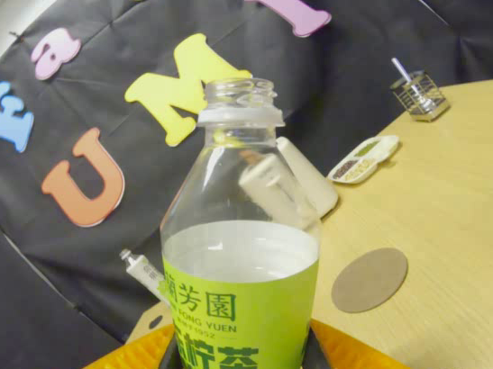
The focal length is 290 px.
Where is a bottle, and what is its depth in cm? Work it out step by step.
Pixel: (242, 220)
Edge pixels: (162, 255), (318, 255)
Size in pixels = 318 - 162 = 156 px
Physical size ≈ 5.2 cm
Distance = focal length * physical size / size in pixels = 290 * 5.2 / 156 = 9.7 cm
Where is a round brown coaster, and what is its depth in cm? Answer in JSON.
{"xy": [370, 279], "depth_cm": 29.1}
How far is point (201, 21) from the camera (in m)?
0.726
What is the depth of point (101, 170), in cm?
82.1
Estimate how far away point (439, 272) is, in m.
0.221
